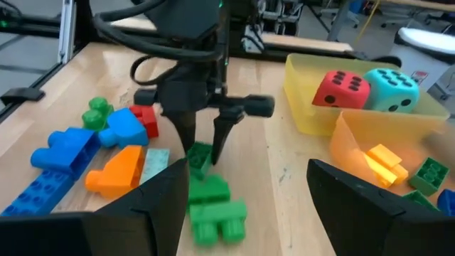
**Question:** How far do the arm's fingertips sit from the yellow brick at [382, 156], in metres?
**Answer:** 0.321 m

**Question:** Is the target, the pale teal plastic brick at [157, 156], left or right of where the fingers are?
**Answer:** left

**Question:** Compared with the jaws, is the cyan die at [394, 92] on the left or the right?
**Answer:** right

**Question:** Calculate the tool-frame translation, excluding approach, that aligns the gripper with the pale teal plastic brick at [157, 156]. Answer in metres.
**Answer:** left: 0.112 m; down: 0.096 m

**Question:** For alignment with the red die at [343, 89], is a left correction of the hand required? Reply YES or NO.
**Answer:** NO

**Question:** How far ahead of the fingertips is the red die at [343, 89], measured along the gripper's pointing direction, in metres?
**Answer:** 0.283 m

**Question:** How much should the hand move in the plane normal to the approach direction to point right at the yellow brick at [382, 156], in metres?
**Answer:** right: 0.219 m; down: 0.102 m

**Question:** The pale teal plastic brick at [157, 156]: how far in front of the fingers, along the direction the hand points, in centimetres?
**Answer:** 19.7 cm

